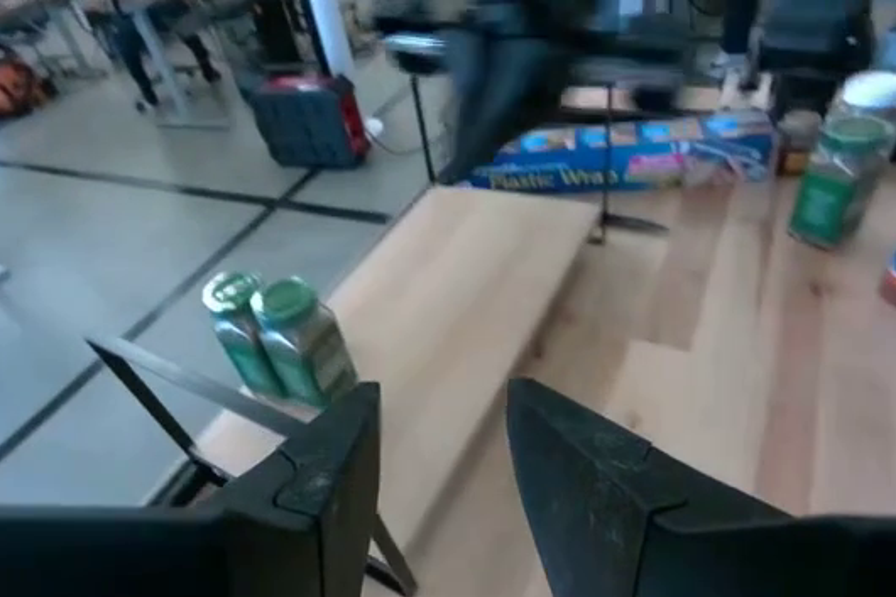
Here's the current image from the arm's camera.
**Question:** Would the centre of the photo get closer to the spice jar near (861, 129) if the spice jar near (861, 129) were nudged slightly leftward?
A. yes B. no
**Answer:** A.

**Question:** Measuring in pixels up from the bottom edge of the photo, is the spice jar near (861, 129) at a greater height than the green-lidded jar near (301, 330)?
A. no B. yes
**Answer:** B.

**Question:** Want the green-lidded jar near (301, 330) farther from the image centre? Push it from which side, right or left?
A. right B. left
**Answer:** A.

